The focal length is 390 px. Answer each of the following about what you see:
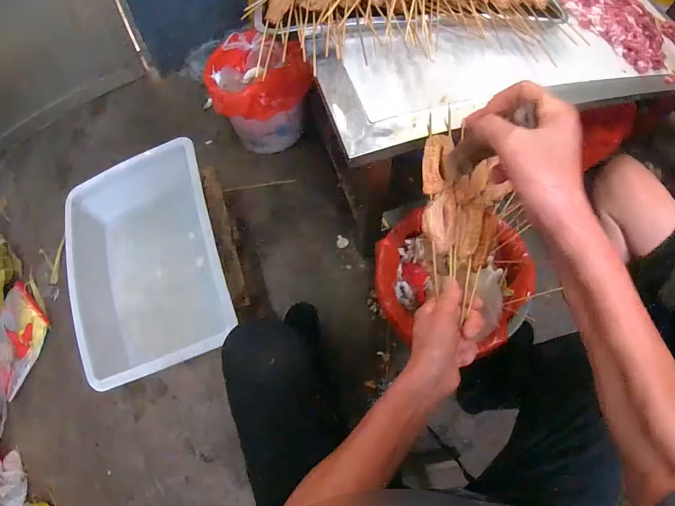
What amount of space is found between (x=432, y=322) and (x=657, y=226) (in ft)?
1.544

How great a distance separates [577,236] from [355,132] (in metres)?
0.277

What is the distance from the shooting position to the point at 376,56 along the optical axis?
1.520ft

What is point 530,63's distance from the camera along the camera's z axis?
0.458 meters

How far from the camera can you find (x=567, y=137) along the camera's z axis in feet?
0.783

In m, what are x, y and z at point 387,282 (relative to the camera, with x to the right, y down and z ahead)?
(0.080, 0.048, 0.624)

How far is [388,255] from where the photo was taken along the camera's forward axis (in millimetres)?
627

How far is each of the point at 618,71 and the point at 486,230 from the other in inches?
15.60

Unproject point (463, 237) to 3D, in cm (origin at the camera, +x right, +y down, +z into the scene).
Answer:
(14.1, -1.7, 42.2)

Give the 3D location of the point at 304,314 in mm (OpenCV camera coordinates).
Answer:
(-73, 132, 838)

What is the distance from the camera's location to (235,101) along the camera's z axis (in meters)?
0.745

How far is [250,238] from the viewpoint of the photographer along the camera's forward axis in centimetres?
95.8

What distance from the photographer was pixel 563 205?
23.1 centimetres

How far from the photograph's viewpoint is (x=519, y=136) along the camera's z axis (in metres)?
0.241

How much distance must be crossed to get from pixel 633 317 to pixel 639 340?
0.060 ft

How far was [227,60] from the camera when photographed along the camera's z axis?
2.684 ft

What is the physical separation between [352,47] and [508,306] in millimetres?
474
